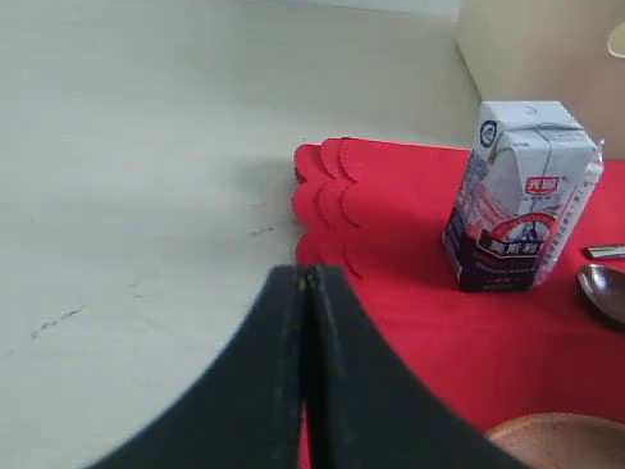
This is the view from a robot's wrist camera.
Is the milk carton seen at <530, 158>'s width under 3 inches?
Yes.
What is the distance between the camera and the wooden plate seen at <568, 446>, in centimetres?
27.7 centimetres.
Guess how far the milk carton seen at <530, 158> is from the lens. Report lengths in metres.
0.294 metres.
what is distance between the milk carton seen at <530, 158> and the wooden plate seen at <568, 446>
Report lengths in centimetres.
12.6 centimetres.
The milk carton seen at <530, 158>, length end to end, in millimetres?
105 millimetres.
